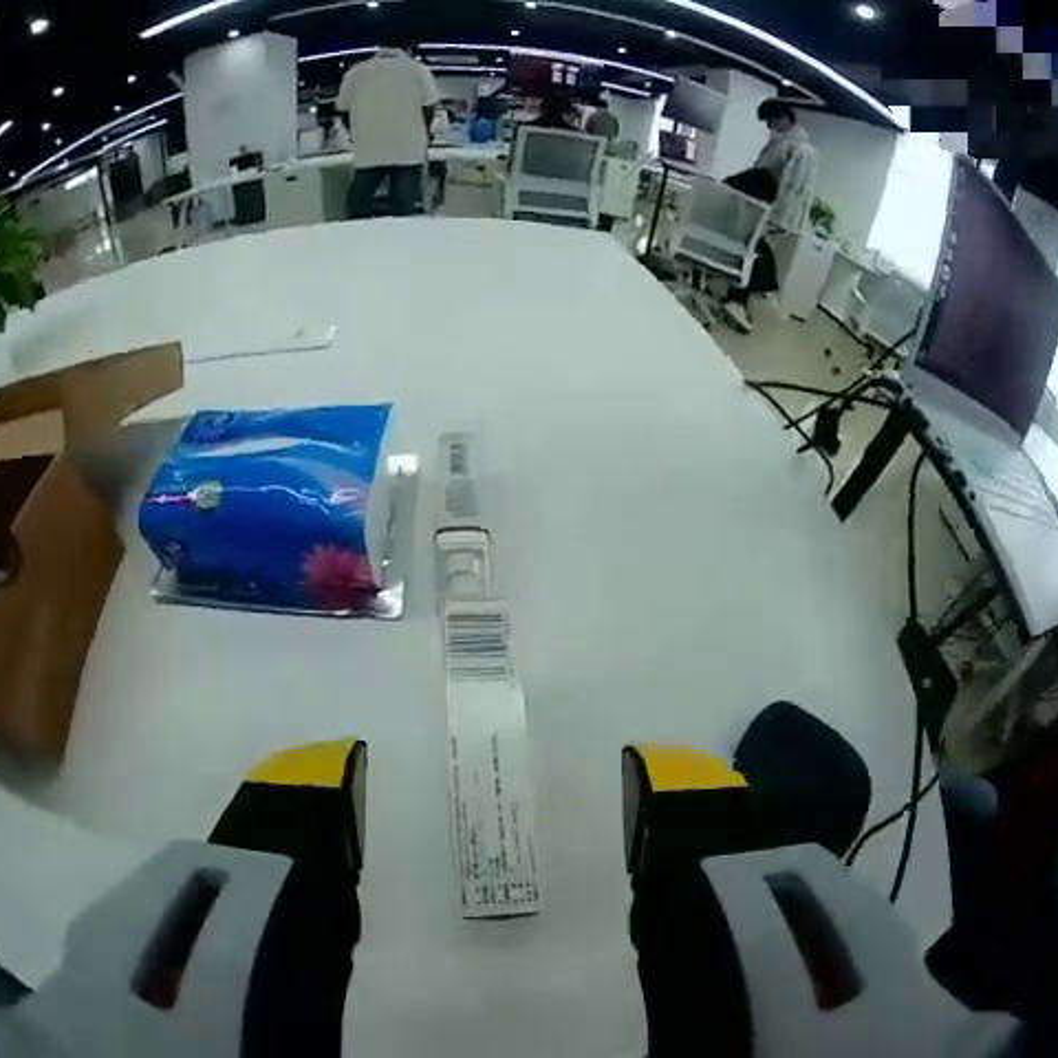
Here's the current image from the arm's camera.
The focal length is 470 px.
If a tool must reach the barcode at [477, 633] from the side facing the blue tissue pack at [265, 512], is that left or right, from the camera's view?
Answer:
Left.
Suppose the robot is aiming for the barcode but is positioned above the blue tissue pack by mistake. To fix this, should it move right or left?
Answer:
Right.
